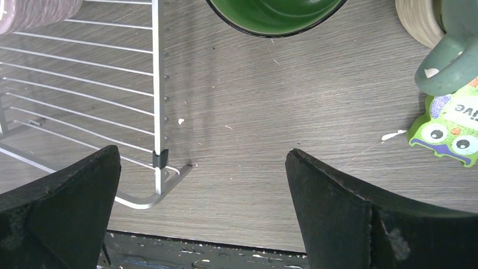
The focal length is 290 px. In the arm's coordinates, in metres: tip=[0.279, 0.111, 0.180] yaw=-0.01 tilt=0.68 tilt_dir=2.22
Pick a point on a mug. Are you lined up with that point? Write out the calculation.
Mug: pixel (456, 60)
Going straight down, the gripper lands at: (278, 85)
Offset right in the picture ≈ 0.104 m
Offset up in the picture ≈ 0.050 m
Picture right, in the arm's axes = (cos(yaw), sin(yaw)) = (cos(-0.01), sin(-0.01)) = (1.000, -0.010)
Picture up, in the arm's axes = (-sin(yaw), cos(yaw)) = (0.010, 1.000)
Move = offset right × picture right + offset up × picture up = 0.104 × (1.000, -0.010) + 0.050 × (0.010, 1.000) = (0.104, 0.049) m
Target = tip + move = (0.279, 0.111) + (0.104, 0.049) = (0.383, 0.160) m
Distance to move = √(0.104² + 0.049²) = 0.115 m
Lined up (within 0.02 m)? 0.115 ≥ 0.02, so no
